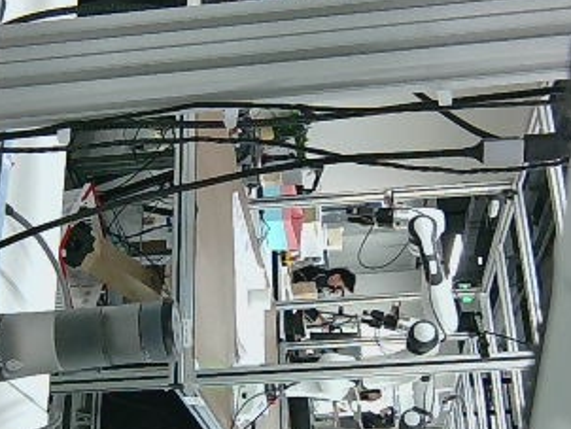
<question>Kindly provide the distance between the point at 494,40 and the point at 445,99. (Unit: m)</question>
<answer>0.043m</answer>
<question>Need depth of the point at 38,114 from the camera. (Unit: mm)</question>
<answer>533mm</answer>
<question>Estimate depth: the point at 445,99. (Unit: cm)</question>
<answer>53.5cm</answer>
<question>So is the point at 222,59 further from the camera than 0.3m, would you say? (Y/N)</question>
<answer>Y</answer>
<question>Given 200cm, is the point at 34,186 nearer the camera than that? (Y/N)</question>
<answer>Y</answer>
